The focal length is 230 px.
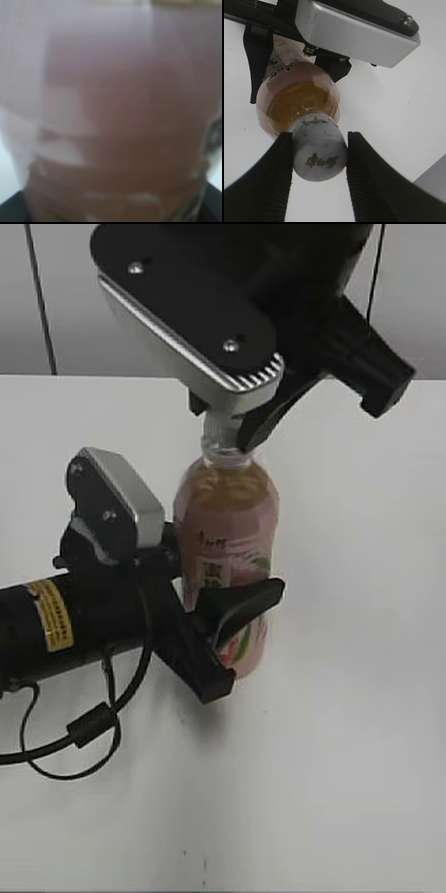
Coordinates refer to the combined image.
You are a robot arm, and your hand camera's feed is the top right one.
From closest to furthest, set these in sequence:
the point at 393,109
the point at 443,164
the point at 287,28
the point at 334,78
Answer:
1. the point at 287,28
2. the point at 334,78
3. the point at 393,109
4. the point at 443,164

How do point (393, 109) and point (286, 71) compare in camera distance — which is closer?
point (286, 71)

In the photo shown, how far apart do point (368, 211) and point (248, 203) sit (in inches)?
1.54

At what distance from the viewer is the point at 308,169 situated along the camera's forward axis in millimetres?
109

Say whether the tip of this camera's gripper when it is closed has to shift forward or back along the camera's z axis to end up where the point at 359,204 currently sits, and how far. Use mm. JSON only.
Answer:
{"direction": "back", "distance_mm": 26}

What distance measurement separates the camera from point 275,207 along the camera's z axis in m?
0.078

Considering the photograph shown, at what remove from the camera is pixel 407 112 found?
428mm

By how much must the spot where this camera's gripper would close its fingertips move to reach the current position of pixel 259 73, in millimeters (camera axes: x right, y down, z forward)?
(-54, -51, 59)

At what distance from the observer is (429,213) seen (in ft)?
0.195

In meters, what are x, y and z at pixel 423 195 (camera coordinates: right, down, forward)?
(0.026, 0.025, 0.070)

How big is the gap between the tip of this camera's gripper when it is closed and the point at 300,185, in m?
0.298

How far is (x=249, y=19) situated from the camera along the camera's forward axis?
16.3 cm

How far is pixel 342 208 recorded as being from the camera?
44.9 cm

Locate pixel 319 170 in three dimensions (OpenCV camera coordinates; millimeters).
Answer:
(-7, 28, 110)

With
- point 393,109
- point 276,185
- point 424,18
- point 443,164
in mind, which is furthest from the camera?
point 443,164

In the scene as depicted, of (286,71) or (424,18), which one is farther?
(424,18)

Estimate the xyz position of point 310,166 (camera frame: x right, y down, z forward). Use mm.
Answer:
(-12, 26, 108)

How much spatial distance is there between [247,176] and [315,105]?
0.198 feet

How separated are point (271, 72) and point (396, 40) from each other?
0.082 m

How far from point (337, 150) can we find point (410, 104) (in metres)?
0.345

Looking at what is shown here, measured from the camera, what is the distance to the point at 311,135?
4.16 inches

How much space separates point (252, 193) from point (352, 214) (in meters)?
0.438

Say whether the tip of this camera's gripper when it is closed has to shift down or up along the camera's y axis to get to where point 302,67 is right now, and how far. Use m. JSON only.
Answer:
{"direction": "up", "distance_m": 0.049}

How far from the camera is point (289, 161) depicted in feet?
0.342

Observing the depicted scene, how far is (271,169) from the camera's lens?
8.3 cm

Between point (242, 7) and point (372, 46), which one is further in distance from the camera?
point (242, 7)

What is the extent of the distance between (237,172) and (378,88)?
10.24 inches
